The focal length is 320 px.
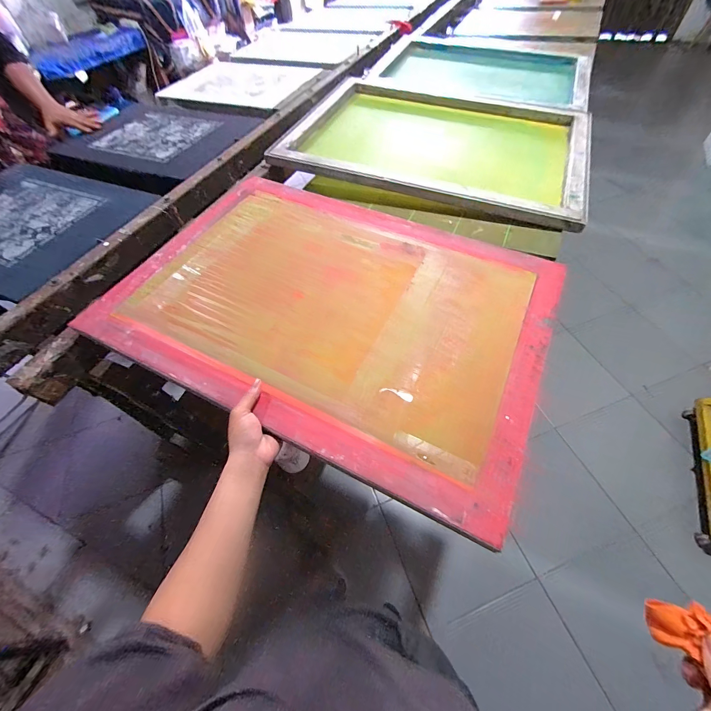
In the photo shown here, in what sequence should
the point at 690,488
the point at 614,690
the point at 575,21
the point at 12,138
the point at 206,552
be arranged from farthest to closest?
the point at 575,21 → the point at 690,488 → the point at 12,138 → the point at 614,690 → the point at 206,552

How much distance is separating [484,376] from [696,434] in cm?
137.7

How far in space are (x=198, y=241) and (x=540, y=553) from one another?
1.489 meters

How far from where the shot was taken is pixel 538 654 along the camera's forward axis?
1.005m

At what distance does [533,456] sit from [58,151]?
204.5 cm

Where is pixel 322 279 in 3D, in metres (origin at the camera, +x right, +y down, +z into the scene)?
(-0.056, -0.131, 0.556)

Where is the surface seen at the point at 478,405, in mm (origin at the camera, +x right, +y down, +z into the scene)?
(161, 65, 425)

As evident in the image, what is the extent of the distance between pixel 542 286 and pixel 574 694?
116.9 centimetres

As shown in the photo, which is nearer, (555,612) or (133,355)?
(133,355)

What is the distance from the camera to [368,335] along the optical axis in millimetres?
496

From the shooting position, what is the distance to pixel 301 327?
0.517 meters

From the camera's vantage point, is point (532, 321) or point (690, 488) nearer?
point (532, 321)

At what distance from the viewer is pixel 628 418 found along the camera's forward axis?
140.3 cm

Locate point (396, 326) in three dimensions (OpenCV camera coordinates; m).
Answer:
(0.063, -0.044, 0.496)

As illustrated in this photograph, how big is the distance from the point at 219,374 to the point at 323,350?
0.502 feet

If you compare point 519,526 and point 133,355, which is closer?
point 133,355

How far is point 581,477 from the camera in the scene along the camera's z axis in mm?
1219

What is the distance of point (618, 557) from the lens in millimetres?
1096

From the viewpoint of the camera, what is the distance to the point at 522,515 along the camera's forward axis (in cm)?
127.0

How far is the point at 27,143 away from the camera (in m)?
1.103

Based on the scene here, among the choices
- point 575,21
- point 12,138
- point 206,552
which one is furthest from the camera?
point 575,21

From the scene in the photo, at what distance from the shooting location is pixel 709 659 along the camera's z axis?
25.1 cm

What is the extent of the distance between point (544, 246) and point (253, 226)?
57.5cm
